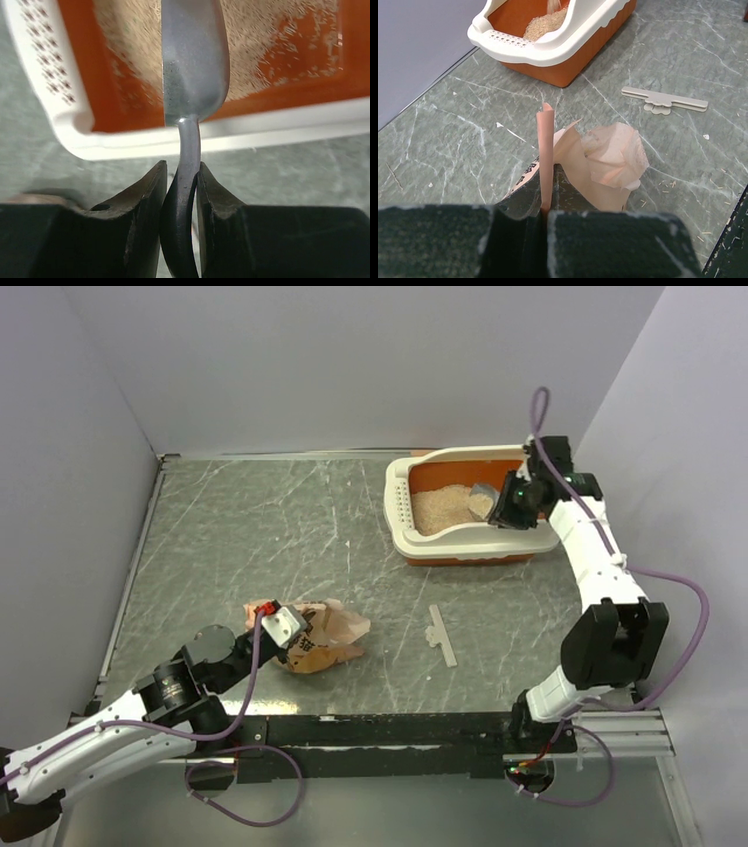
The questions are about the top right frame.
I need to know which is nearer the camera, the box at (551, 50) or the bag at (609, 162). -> The bag.
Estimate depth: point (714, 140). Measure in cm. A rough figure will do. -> ~35 centimeters.
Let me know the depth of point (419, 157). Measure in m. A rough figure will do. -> ~0.49 meters.
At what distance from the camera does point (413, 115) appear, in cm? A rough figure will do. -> ~58 centimeters.
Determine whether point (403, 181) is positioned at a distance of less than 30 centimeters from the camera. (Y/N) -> N.
